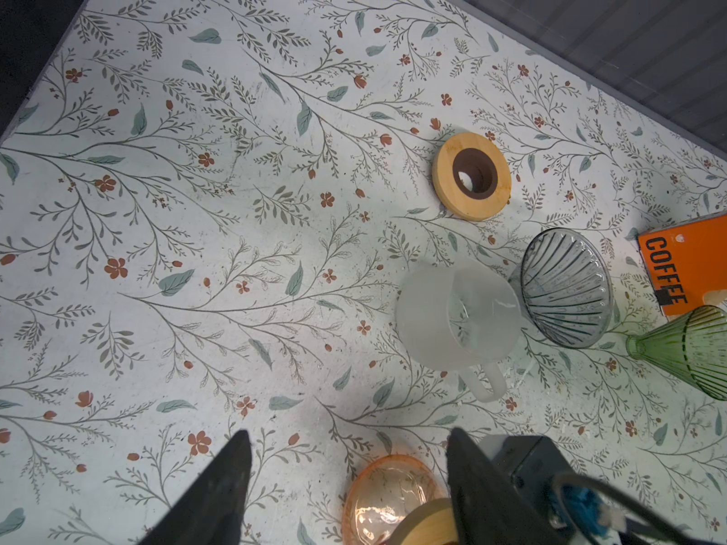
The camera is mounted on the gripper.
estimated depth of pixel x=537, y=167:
43.3cm
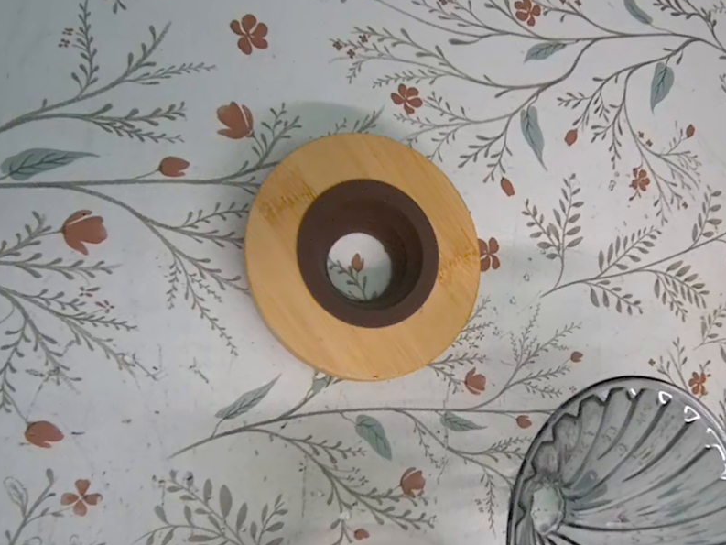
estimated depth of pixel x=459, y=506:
27.9cm
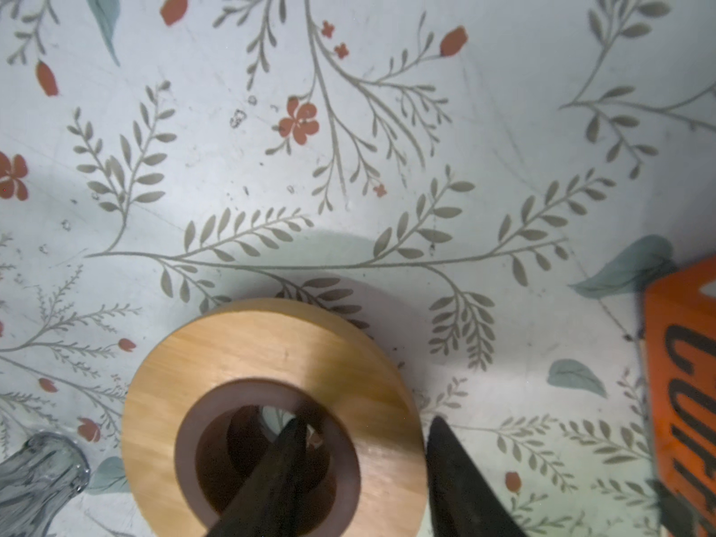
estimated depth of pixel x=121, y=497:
14.6cm
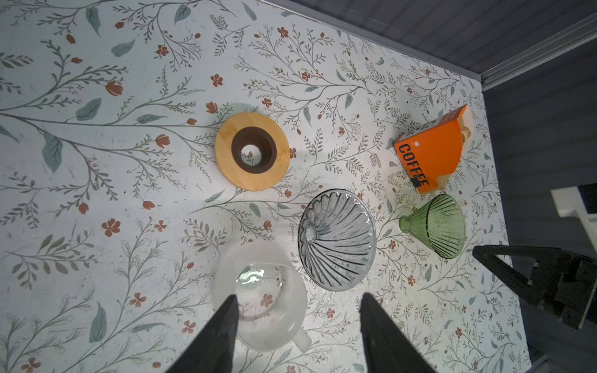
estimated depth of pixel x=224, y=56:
30.5cm
